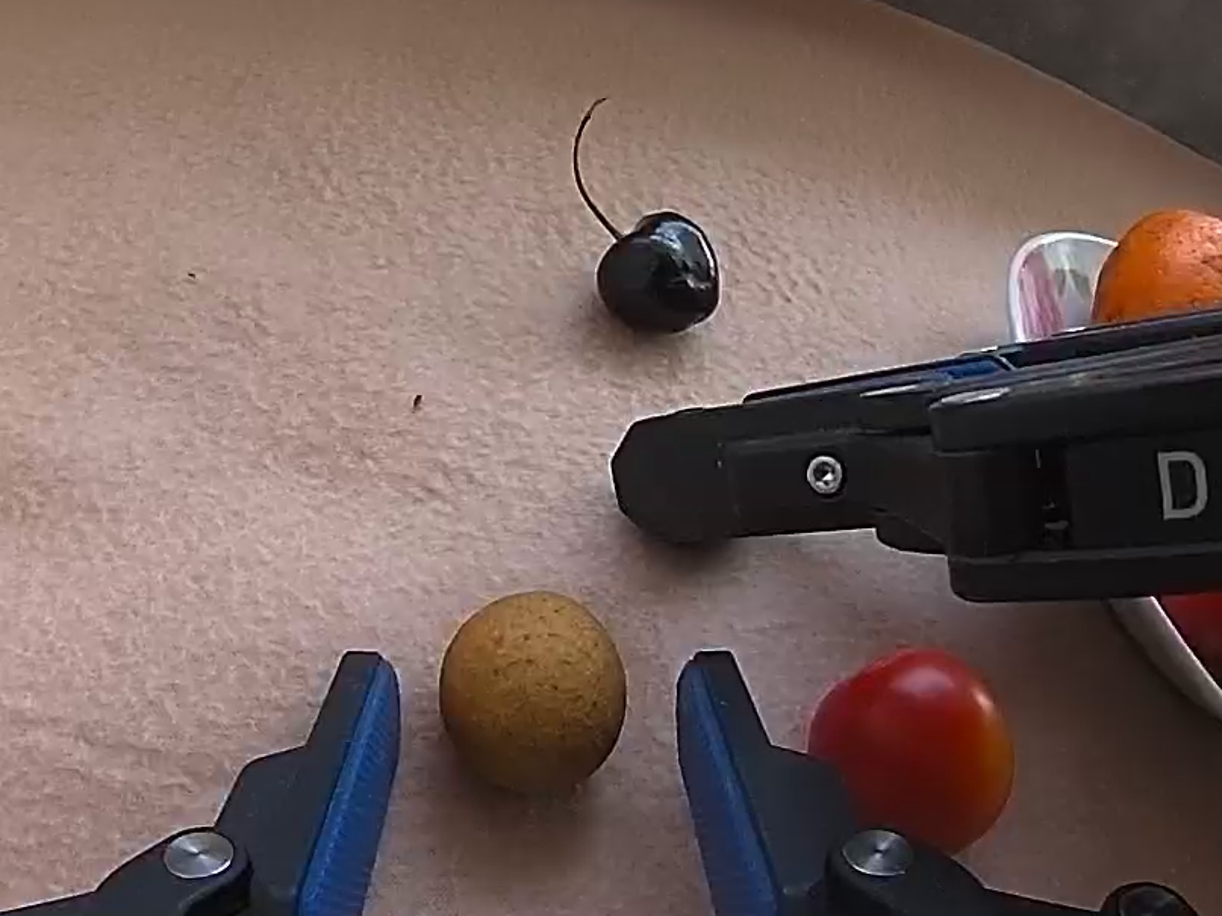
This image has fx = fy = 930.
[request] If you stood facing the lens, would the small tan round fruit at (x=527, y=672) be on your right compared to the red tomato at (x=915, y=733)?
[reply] yes
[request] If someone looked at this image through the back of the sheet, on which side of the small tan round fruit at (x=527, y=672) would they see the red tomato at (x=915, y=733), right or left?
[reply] left
